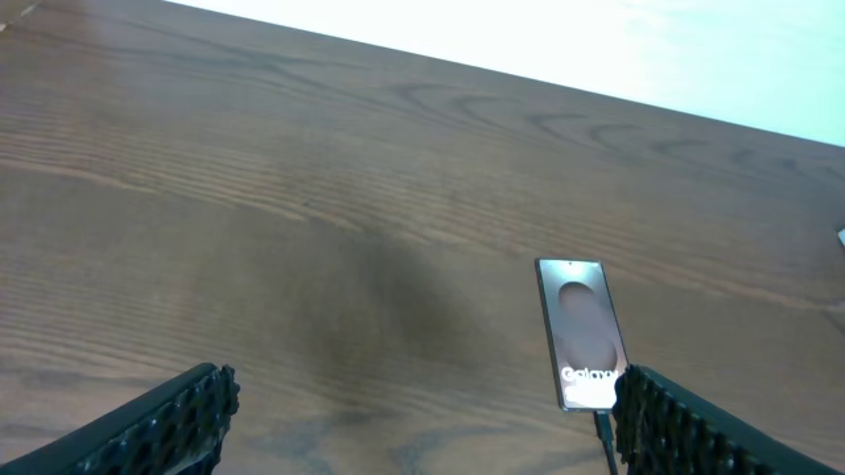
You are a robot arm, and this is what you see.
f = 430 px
At full length, the phone at pixel (582, 325) measures close to 161 mm.
